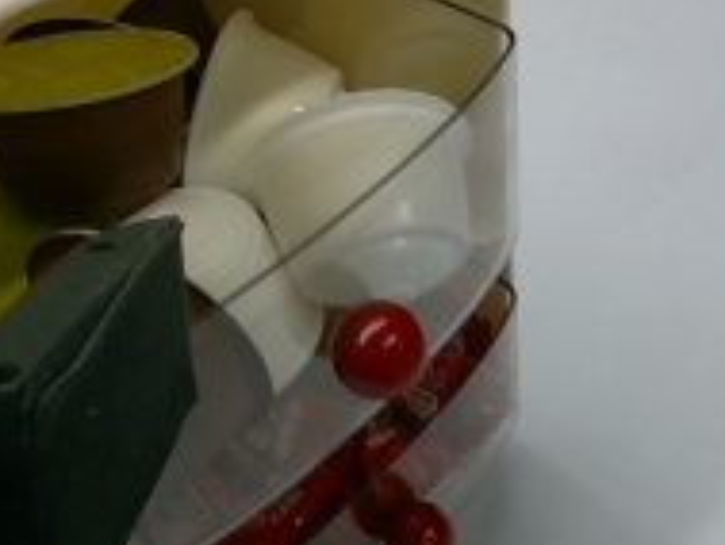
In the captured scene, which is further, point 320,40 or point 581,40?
point 581,40

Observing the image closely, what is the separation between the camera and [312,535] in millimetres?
197

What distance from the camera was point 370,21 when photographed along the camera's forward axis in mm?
185

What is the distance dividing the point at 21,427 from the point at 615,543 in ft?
0.752

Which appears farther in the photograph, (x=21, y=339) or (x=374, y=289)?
(x=374, y=289)

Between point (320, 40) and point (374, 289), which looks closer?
point (374, 289)

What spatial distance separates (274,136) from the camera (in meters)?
0.171

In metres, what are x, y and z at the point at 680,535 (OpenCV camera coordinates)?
(0.098, 0.081, 0.256)

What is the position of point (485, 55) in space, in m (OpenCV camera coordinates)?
(0.026, -0.046, 0.172)

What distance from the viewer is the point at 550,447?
282mm

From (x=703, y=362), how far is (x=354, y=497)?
0.157 meters

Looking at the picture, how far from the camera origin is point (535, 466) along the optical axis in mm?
278

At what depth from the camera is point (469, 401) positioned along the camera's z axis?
0.220 meters

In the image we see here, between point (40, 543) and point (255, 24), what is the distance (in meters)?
0.150

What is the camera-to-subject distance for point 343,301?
14.9cm

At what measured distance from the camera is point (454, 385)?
0.208 meters

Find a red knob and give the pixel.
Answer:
(377, 343)
